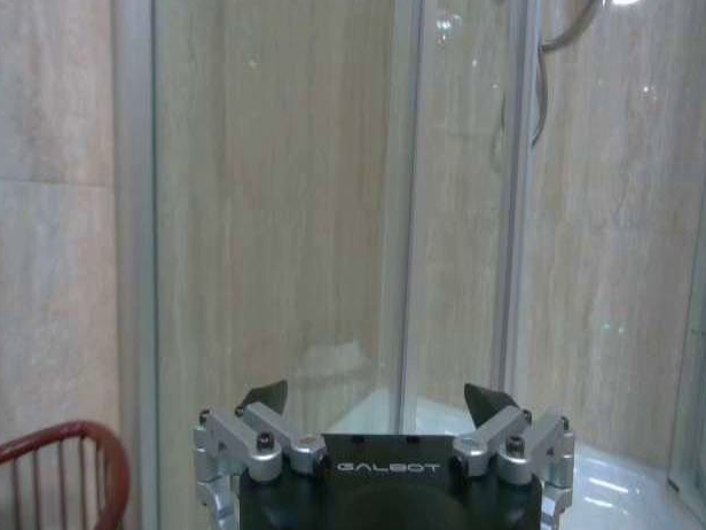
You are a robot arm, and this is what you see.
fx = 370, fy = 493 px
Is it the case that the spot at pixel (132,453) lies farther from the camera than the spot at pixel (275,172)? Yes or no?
No.

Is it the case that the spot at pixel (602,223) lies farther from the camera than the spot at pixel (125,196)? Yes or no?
Yes.

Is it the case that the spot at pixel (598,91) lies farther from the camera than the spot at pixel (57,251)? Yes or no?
Yes.

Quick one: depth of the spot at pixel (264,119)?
46.7 centimetres.

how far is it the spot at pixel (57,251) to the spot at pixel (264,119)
24.6 centimetres.

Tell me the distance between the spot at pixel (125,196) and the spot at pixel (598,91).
97.4 centimetres.

